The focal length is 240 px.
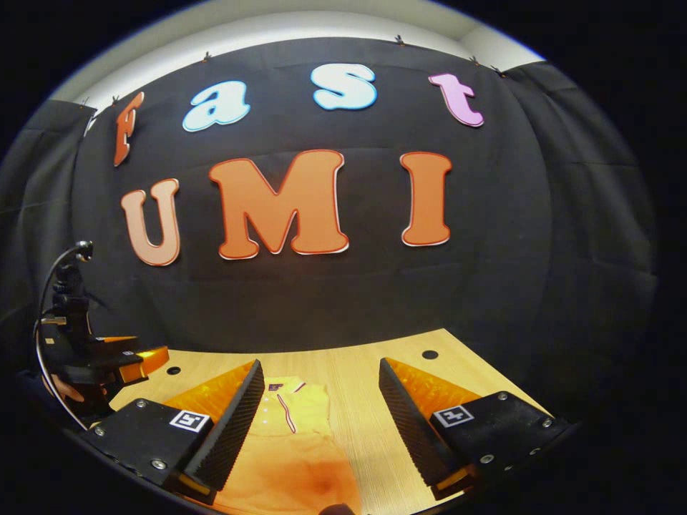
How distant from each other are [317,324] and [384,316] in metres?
0.19

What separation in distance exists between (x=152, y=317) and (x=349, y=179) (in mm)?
788

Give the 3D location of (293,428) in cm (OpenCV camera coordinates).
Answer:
(-8.1, 36.2, 31.0)

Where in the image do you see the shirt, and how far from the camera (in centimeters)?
(295, 436), 28.5 centimeters

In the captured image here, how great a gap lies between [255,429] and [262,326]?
1.111ft

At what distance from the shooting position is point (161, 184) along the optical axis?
0.47 m

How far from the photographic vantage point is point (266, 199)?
517 mm

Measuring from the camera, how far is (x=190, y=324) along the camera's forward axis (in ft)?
1.86

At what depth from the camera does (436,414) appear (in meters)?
0.07

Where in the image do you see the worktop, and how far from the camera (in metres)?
(356, 371), 0.521 metres

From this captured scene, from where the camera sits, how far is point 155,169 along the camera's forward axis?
45.9 centimetres

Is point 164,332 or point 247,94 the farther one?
point 164,332

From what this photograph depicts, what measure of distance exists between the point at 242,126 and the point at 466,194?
66.9 centimetres

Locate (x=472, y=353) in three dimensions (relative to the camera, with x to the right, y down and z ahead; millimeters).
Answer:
(366, 291, 510)

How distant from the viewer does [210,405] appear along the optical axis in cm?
7.3

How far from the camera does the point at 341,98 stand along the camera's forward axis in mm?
500

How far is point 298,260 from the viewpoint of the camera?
56.1 cm
